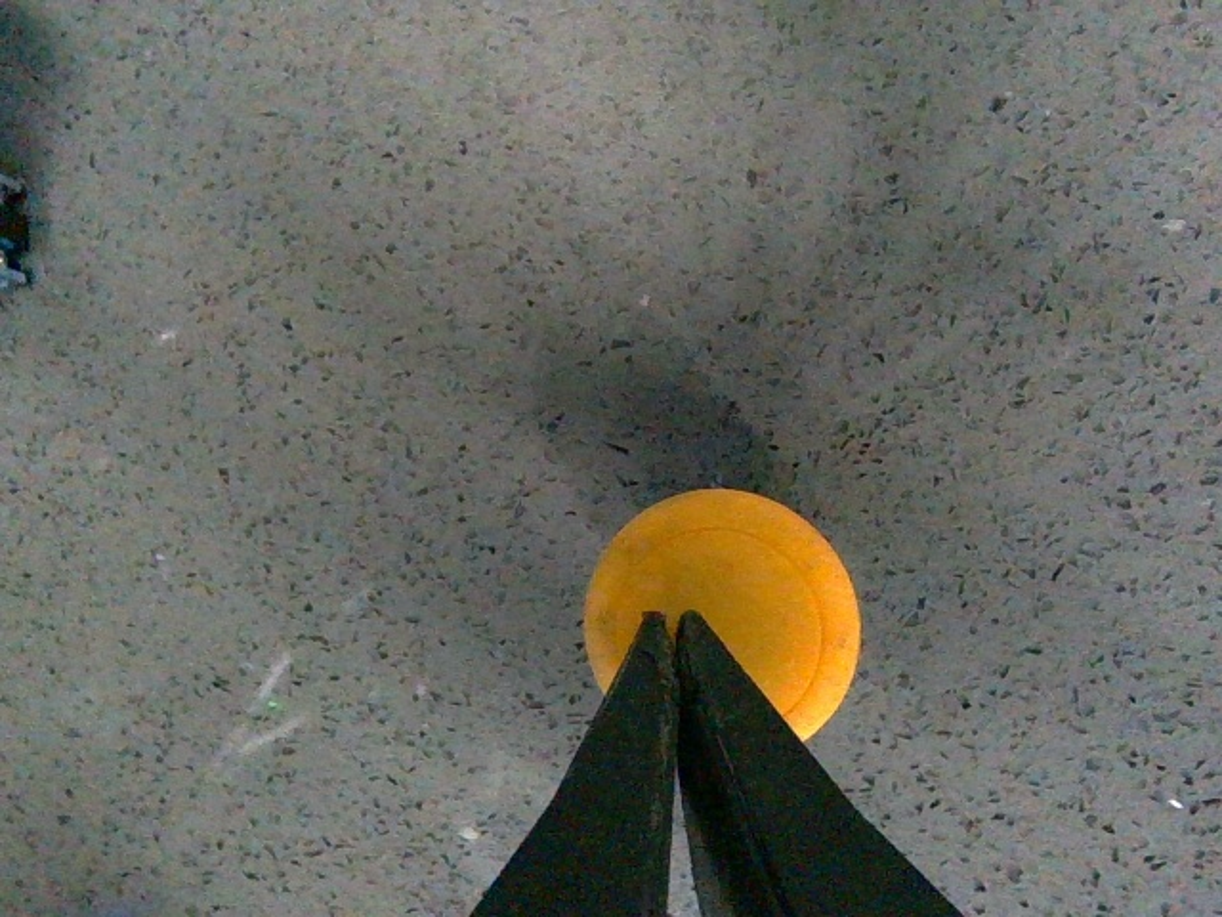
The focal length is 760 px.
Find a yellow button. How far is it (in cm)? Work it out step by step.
Location: (728, 554)
Endpoints: (597, 572), (860, 637)
Size in the image = √((860 - 597)² + (637 - 572)²) = 271 px
Actual size ≈ 3.7 cm
Distance = focal length · actual size / size in the image = 760 · 3.7 / 271 = 10.4 cm
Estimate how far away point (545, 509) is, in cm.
16.8
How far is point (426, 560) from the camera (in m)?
0.175
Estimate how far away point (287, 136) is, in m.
0.180
